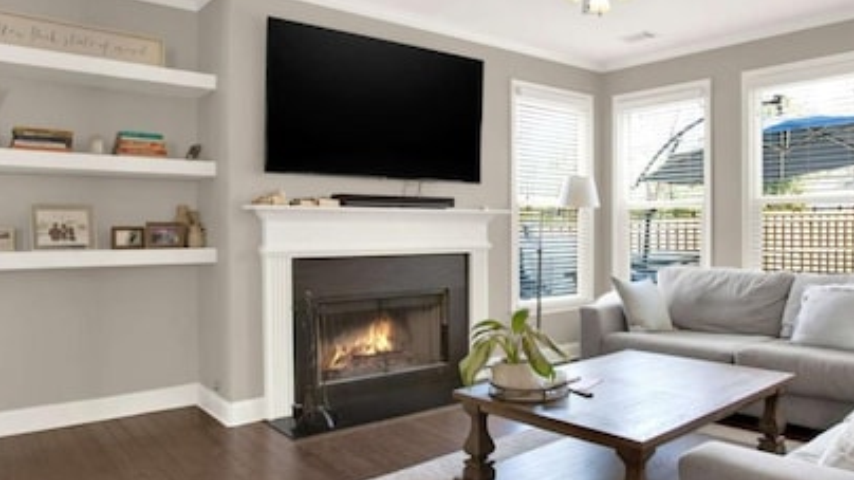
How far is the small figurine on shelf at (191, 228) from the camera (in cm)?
422.3
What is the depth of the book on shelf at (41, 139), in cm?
365.6
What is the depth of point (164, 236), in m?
4.160
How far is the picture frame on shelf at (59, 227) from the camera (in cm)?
383.6
